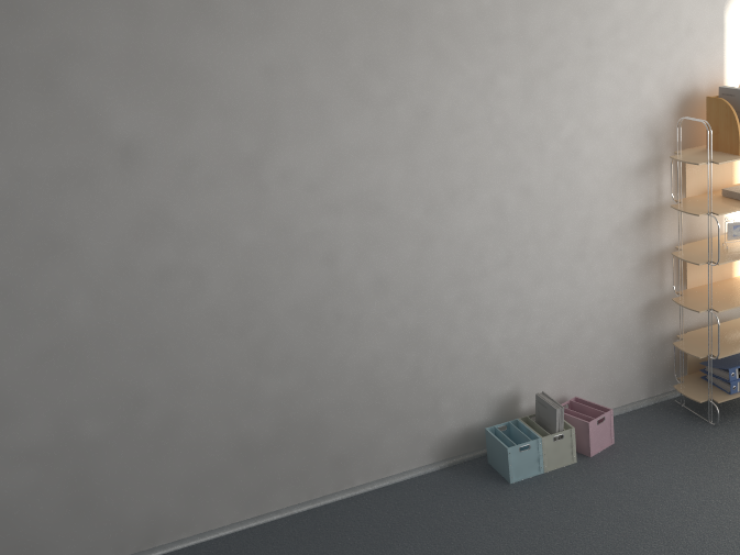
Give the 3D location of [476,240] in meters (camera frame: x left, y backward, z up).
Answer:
(-0.51, -4.61, 0.18)

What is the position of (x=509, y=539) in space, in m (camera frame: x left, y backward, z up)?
(-0.61, -4.20, -1.14)

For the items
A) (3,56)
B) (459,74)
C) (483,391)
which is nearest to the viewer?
(3,56)

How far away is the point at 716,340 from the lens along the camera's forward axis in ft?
16.3

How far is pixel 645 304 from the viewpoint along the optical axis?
504 cm

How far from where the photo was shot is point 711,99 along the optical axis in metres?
4.64

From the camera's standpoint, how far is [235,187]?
164 inches

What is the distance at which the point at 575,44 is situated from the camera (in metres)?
4.52

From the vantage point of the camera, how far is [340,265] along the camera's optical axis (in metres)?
4.41

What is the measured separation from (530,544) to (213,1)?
2599 mm

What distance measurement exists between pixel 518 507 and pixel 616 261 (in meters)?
1.37

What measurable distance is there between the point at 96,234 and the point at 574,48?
2.29 m

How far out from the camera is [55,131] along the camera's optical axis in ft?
12.7

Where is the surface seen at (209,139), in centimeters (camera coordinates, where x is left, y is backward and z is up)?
(65, -408, 57)

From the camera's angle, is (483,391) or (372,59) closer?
(372,59)

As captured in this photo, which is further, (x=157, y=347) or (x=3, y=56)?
(x=157, y=347)

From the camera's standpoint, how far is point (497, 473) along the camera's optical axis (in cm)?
473

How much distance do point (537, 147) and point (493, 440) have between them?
143 cm

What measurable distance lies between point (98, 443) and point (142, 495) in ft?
1.06

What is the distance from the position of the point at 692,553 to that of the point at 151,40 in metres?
3.00

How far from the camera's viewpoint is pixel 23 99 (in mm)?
3811

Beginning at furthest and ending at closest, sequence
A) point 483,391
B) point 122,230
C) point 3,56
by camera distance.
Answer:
1. point 483,391
2. point 122,230
3. point 3,56

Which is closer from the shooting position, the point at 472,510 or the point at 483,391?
the point at 472,510
